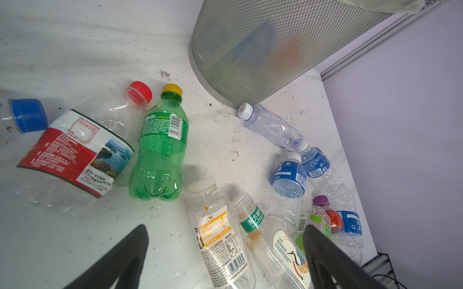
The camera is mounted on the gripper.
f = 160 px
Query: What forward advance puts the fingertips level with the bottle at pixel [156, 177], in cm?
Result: Approximately 8.8 cm.
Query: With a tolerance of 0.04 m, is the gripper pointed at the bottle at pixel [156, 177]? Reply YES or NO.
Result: NO.
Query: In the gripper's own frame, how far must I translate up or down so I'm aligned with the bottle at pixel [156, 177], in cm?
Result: 2.8 cm down.
